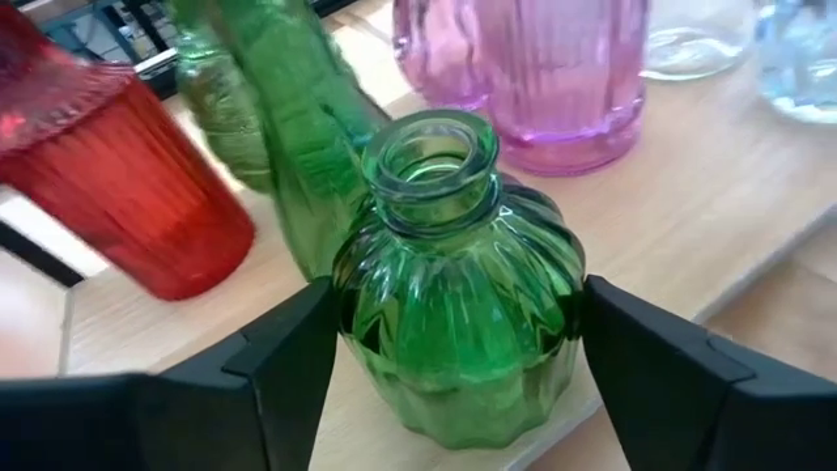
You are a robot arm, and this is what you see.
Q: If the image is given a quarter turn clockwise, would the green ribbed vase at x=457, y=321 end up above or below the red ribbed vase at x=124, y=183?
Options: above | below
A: below
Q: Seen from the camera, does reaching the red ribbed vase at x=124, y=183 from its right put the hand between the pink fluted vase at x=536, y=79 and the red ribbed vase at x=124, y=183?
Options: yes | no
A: yes
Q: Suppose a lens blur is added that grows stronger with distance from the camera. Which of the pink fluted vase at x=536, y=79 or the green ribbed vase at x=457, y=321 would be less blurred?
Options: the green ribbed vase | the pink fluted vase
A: the green ribbed vase
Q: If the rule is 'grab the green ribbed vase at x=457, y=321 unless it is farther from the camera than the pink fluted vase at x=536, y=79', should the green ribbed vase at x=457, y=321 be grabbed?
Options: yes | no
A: yes
